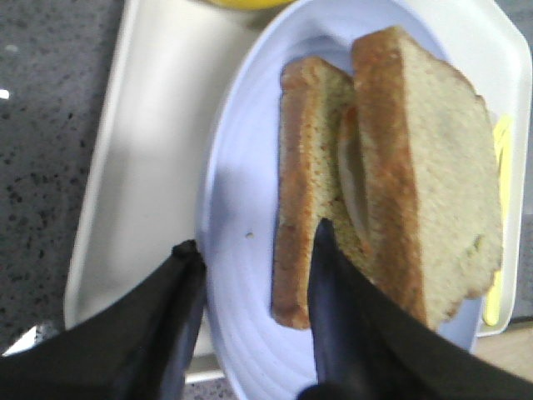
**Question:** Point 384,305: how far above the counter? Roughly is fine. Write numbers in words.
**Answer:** Ten centimetres.

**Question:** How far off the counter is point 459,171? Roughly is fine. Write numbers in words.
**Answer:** Six centimetres.

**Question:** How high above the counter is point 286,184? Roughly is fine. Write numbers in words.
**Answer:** Two centimetres.

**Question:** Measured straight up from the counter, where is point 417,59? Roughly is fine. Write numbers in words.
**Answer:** Six centimetres.

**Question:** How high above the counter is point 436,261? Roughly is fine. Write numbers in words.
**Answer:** Seven centimetres.

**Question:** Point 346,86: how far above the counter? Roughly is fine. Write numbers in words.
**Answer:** Three centimetres.

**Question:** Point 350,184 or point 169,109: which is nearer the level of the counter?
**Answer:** Point 169,109.

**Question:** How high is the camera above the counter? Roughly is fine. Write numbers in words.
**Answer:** Sixteen centimetres.

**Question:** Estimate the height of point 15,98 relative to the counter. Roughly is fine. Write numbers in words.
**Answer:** Zero centimetres.

